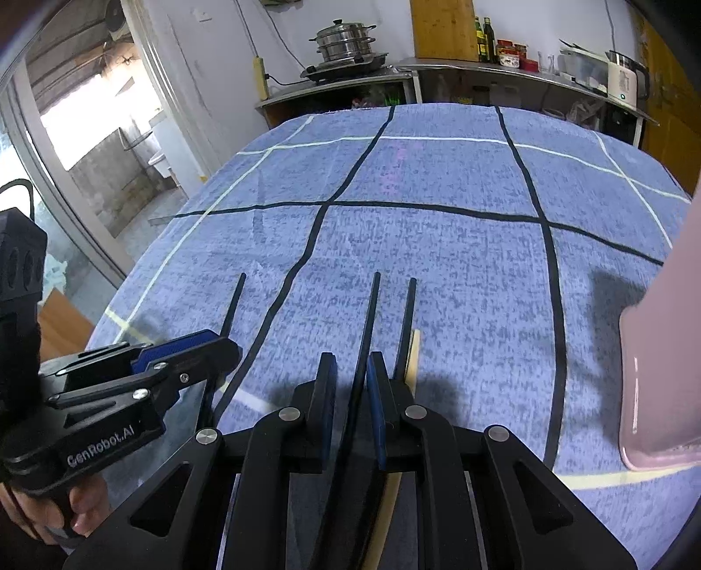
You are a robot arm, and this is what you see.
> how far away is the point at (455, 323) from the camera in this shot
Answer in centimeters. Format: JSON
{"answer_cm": 12.7}
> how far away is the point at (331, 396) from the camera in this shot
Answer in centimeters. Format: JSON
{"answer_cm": 9.3}
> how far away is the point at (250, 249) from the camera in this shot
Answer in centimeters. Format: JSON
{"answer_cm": 20.4}
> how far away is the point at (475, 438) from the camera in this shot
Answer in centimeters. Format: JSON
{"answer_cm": 6.5}
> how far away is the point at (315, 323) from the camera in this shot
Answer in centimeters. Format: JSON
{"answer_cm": 14.8}
